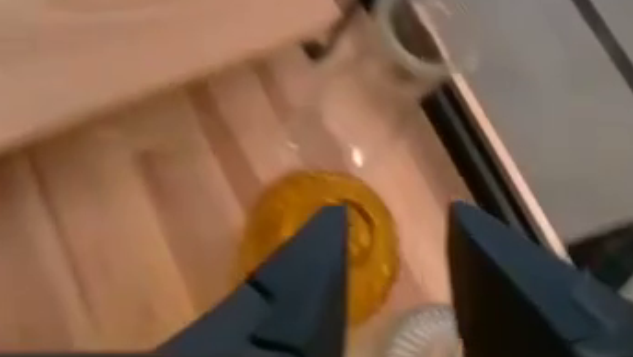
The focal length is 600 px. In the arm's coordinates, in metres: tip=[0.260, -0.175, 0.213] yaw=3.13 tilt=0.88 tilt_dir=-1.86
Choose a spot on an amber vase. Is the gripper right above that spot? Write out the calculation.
Amber vase: pixel (372, 262)
Spot straight below the gripper: (239, 343)
Gap right in the image ≈ 0.046 m
Gap up in the image ≈ 0.030 m
Image right, in the arm's axes = (cos(yaw), sin(yaw)) = (cos(3.13), sin(3.13)) = (-1.000, 0.012)
Image up, in the arm's axes = (-sin(yaw), cos(yaw)) = (-0.012, -1.000)
Move = gap right * image right + gap up * image up = 0.046 * (-1.000, 0.012) + 0.030 * (-0.012, -1.000) = (-0.046, -0.029) m
Goal = tip + move = (0.260, -0.175) + (-0.046, -0.029) = (0.214, -0.204) m
Distance to move = sqrt((-0.046)^2 + (-0.029)^2) = 0.054 m
Lined up (within 0.02 m)? 0.054 >= 0.02, so no
